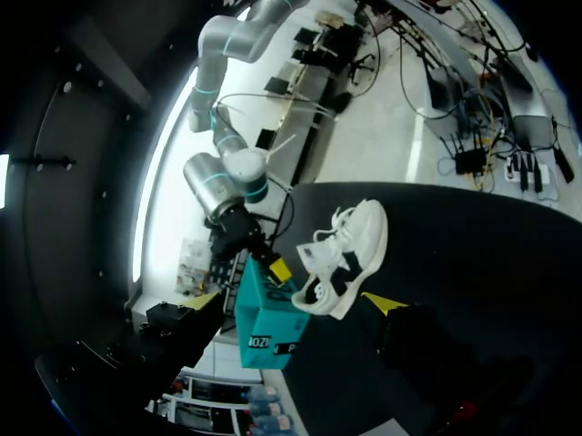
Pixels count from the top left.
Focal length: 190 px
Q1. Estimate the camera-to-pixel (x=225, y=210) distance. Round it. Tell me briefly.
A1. Pixel (x=225, y=210) is at a depth of 0.4 m.

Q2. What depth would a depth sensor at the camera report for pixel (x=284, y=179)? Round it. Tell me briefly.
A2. Looking through the camera, pixel (x=284, y=179) is about 3.3 m away.

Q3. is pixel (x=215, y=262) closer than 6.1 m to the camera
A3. Yes.

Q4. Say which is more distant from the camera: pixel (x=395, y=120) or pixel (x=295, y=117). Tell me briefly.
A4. Between pixel (x=395, y=120) and pixel (x=295, y=117), the greater distance from the camera belongs to pixel (x=295, y=117).

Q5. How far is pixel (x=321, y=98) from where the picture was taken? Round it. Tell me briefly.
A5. The distance from the camera to pixel (x=321, y=98) is 3.2 m.

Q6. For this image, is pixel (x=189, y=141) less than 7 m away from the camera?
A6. Yes.

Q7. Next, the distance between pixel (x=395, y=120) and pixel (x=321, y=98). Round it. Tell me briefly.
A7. The real-world distance between pixel (x=395, y=120) and pixel (x=321, y=98) is approximately 2.4 m.

